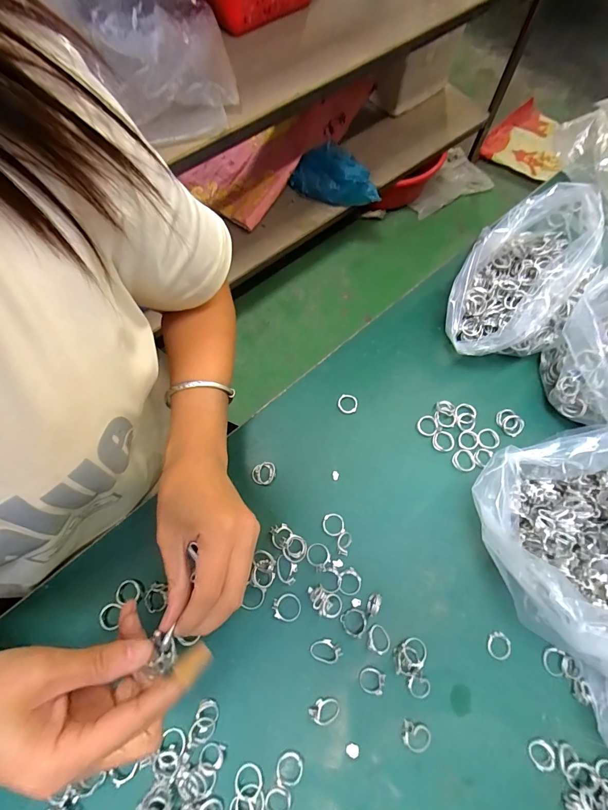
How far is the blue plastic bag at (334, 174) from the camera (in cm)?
110.4
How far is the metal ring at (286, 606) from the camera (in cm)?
31.8
